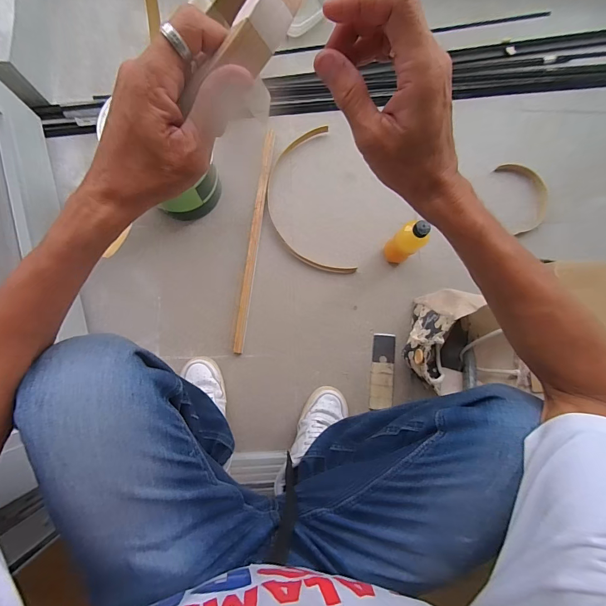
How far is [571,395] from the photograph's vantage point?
293 millimetres

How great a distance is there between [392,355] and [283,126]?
1.970ft

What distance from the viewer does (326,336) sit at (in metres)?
0.76

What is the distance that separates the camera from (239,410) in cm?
72.2

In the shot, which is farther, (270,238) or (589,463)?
(270,238)

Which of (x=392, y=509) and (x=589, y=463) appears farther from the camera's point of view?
(x=392, y=509)

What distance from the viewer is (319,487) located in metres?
0.45

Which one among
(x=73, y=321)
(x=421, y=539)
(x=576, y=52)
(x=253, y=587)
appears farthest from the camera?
(x=576, y=52)

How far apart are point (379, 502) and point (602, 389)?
0.24m

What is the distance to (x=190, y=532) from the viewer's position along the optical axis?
351mm

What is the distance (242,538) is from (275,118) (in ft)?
2.69

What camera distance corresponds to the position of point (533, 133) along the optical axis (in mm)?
875

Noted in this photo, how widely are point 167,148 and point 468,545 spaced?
1.400 ft

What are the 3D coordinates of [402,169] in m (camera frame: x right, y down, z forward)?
(0.071, -0.095, 0.237)

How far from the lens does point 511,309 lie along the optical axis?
293 mm

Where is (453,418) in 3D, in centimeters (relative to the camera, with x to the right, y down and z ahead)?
(15.4, 11.8, 34.2)

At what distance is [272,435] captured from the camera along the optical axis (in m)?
0.72

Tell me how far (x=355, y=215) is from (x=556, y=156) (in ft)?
1.79

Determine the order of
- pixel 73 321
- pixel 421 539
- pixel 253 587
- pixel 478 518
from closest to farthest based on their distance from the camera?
1. pixel 253 587
2. pixel 478 518
3. pixel 421 539
4. pixel 73 321

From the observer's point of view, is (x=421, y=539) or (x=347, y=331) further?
(x=347, y=331)

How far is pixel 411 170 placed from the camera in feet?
0.78

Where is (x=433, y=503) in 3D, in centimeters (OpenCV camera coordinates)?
(13.0, 20.1, 33.4)

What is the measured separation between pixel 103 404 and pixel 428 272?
0.69 m
